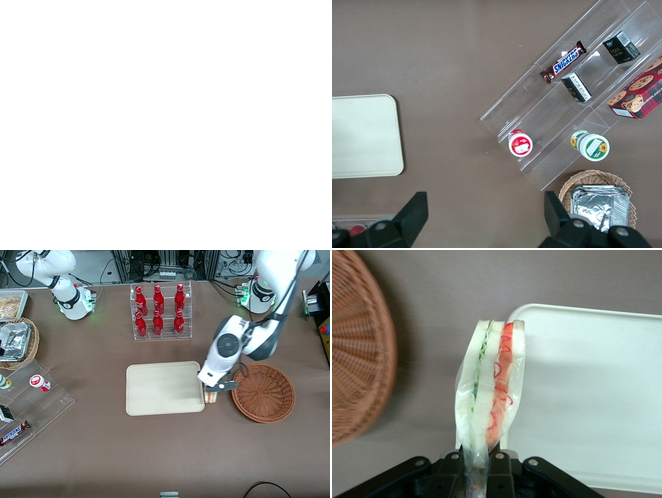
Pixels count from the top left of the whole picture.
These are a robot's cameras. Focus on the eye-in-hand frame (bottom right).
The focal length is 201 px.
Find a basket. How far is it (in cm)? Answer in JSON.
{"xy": [358, 352], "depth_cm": 27.2}
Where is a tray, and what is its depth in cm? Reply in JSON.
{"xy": [590, 395], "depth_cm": 29.0}
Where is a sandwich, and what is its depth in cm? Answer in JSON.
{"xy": [489, 389], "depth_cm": 13.7}
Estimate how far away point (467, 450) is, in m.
0.13
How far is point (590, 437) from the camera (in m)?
0.31
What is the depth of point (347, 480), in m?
0.34
